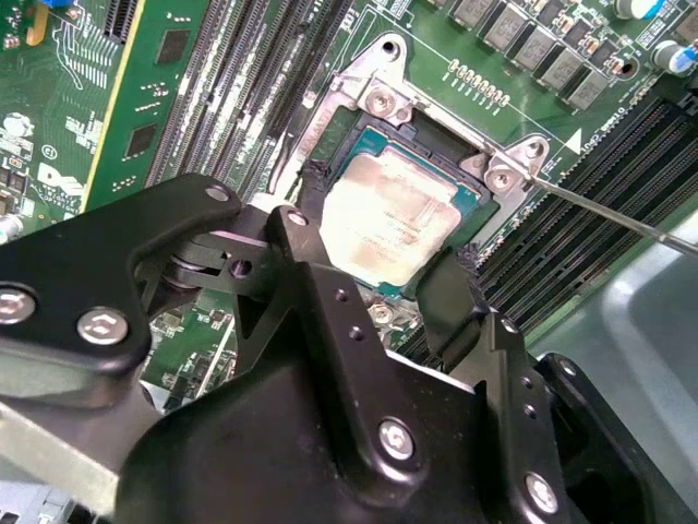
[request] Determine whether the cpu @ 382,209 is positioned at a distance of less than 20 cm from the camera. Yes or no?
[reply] Yes
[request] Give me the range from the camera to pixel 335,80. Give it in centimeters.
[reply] About 12.6 cm
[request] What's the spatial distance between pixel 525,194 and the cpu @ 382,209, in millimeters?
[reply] About 49 mm
